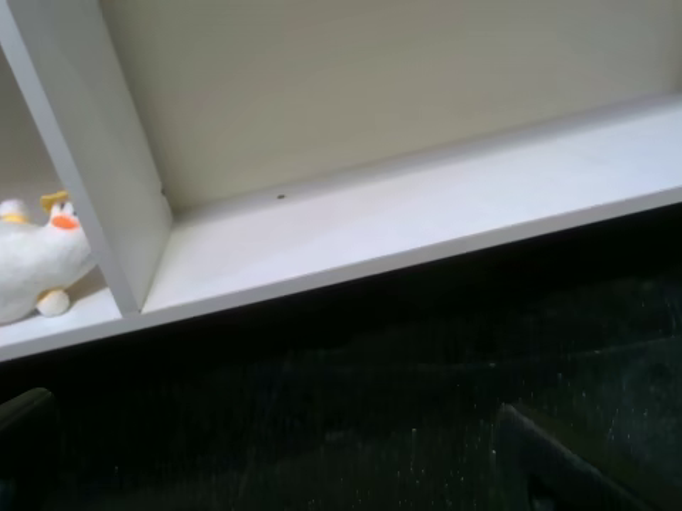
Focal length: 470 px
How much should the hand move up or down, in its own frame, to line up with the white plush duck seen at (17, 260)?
down by 0.079 m

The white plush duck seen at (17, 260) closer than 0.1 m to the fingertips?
no

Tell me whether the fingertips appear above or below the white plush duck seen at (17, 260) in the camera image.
below

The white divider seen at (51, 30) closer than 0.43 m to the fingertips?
yes

